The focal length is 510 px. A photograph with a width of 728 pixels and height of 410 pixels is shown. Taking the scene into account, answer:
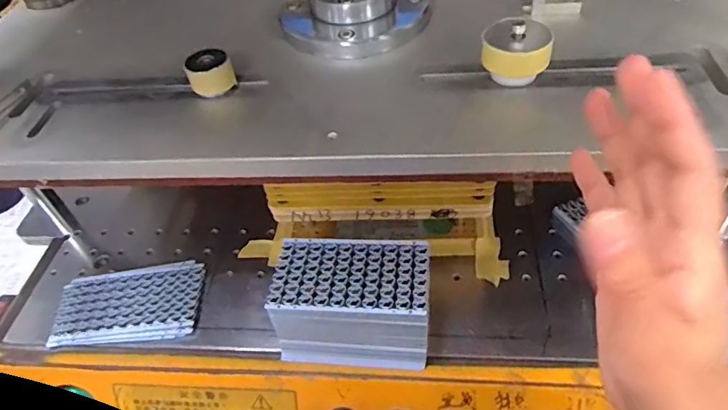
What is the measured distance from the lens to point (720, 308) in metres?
0.20

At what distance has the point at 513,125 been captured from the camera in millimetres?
349

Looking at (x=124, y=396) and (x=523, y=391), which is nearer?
(x=523, y=391)

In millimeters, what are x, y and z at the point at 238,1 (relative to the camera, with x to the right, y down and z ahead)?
(-132, -214, 535)

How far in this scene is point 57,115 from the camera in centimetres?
41.1

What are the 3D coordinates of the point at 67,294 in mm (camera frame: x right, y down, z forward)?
(-273, 82, 471)

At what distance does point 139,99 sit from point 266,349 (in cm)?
22.8

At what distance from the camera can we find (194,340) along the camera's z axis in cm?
43.7

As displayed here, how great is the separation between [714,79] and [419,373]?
0.30 metres

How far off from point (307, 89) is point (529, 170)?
0.18 m

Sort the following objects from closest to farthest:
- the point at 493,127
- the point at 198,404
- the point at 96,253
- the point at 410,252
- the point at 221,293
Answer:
the point at 493,127 < the point at 410,252 < the point at 198,404 < the point at 221,293 < the point at 96,253

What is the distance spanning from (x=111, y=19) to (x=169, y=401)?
392mm

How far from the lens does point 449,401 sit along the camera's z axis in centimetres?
39.2

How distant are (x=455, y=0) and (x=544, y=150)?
21.3 centimetres

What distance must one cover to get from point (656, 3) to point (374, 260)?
1.077 ft

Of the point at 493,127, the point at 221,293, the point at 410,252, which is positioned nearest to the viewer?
the point at 493,127

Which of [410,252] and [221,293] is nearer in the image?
[410,252]

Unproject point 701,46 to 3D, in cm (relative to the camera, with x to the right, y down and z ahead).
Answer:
(25.5, -12.0, 38.7)

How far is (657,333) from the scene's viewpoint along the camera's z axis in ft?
0.64

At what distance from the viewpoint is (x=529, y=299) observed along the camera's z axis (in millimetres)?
431

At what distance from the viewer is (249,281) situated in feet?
1.56

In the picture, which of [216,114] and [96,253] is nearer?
[216,114]

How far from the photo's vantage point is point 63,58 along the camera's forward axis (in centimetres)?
48.6
